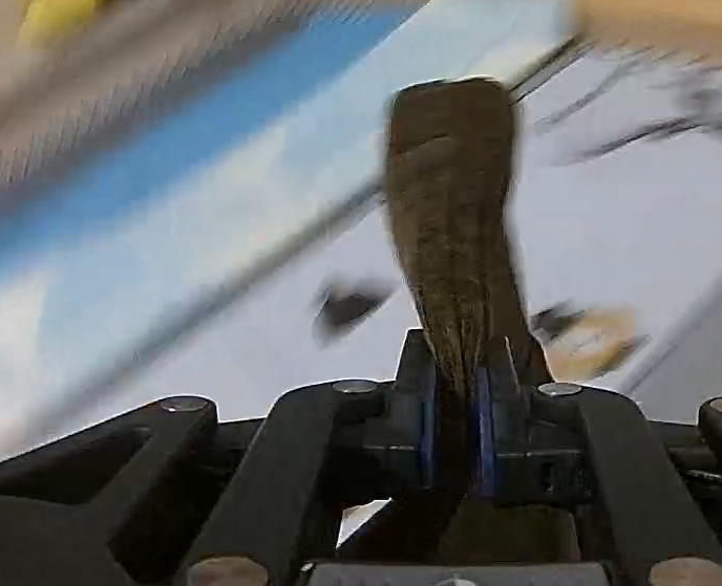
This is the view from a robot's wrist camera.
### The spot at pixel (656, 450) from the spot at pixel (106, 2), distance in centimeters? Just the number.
135.7

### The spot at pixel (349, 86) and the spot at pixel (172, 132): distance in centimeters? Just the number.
30.0

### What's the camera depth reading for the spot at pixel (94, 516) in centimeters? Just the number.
6.9

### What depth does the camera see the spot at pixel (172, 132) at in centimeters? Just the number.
105.0

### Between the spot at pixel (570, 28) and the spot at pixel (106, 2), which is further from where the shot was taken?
spot at pixel (106, 2)

